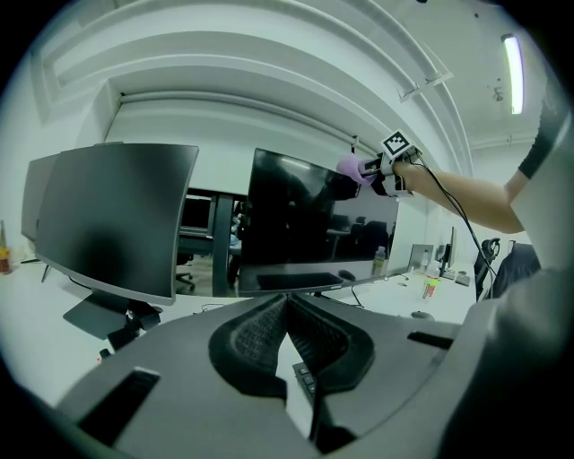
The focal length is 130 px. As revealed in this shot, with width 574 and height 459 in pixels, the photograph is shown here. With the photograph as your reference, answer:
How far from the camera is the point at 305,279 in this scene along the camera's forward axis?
1.241 feet

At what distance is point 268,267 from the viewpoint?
1.111 ft

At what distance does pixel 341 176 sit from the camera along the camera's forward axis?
38.7cm

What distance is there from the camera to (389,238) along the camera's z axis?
51.5cm

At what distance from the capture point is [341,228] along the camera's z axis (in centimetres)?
40.4

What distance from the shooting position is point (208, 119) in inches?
23.59

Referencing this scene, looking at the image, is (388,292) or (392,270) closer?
(388,292)

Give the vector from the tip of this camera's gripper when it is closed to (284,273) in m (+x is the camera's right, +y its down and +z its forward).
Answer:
(-0.017, 0.073, 0.245)

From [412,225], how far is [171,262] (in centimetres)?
218.9

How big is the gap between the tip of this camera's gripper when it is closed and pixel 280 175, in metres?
0.28

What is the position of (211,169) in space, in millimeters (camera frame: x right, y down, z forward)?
(-412, -309, 639)

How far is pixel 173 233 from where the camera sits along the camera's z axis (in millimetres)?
213

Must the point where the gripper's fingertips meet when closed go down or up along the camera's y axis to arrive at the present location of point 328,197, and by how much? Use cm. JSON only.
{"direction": "up", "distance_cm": 13.9}

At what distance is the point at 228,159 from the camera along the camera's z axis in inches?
26.24

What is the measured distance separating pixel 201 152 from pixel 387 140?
0.83 meters

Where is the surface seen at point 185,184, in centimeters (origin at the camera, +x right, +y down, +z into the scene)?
(-21.0, -8.8, 23.1)

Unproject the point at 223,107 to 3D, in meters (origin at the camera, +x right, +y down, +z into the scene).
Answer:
(-0.392, -0.737, 0.619)

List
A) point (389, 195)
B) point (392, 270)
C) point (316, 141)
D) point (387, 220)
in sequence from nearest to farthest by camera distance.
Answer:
point (389, 195), point (387, 220), point (316, 141), point (392, 270)

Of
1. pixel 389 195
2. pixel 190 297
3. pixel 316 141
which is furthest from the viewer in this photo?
pixel 316 141

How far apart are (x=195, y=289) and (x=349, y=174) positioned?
2.35m

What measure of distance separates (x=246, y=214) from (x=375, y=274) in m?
0.56

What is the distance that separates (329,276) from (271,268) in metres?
0.20

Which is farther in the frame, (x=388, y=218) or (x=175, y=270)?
(x=388, y=218)

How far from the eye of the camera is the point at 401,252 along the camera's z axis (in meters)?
1.32

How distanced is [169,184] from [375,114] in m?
1.37

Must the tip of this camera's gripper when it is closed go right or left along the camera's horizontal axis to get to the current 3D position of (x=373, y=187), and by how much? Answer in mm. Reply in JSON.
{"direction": "right", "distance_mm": 259}
